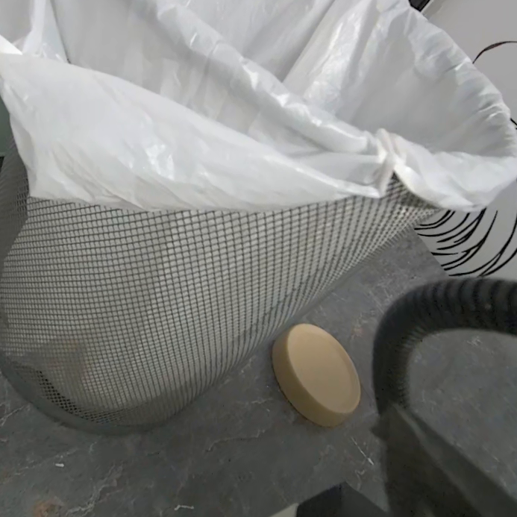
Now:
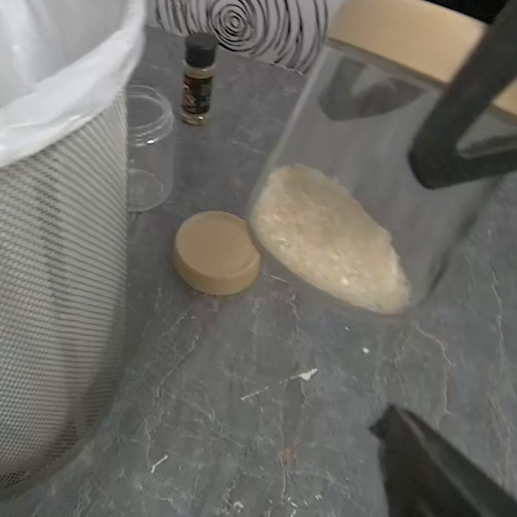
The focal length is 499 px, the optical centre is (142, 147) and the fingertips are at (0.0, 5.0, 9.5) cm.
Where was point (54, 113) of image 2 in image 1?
[470, 188]
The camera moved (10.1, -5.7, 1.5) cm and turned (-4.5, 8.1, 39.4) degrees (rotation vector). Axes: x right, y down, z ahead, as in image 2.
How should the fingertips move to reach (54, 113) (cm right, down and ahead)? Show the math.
Same point in image 1: (470, 188)
Lens distortion: small
Without the rotation = (470, 188) rotated by (4.5, -8.1, -39.4) degrees = (328, -31)
Parallax in x = 328 - 54 = 274 px
Pixels from centre = 328 - 142 = 186 px
Depth = (focal length * move right - pixels from centre * move ahead) / parallax = (499 * 10.1 - 186 * 1.5) / 274 = (5039.9 - 279) / 274 = 4760.9 / 274 = 17.4 cm
Right of the camera = (x - centre x) * depth / focal length = (54 - 142) * 17.4 / 499 = -3.1 cm
Down from the camera = (y - centre y) * depth / focal length = (113 - 147) * 17.4 / 499 = -1.2 cm
From the fingertips = (right, down, depth) - fingertips = (-3.1, -1.2, 17.4) - (0.0, 5.0, 9.5) = (-3.1, -6.2, 7.9) cm
If I closed now, would that point be between the fingertips? no
